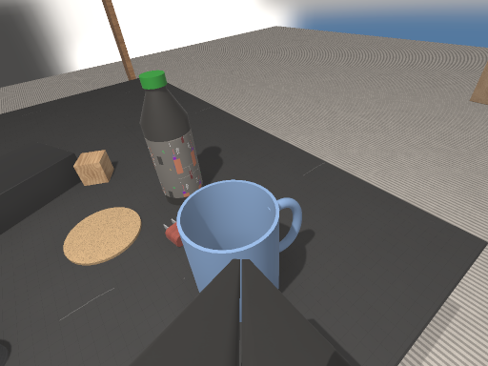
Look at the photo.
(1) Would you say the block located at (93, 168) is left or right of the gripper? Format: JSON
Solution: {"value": "left"}
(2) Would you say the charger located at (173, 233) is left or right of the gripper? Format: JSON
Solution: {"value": "left"}
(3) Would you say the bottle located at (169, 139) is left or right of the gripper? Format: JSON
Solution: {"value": "left"}
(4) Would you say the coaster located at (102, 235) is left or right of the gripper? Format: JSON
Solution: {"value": "left"}
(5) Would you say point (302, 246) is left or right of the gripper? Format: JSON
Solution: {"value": "right"}
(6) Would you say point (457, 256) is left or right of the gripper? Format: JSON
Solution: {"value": "right"}
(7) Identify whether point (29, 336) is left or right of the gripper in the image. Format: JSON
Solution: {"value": "left"}
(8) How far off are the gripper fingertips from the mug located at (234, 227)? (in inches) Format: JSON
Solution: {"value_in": 6.8}
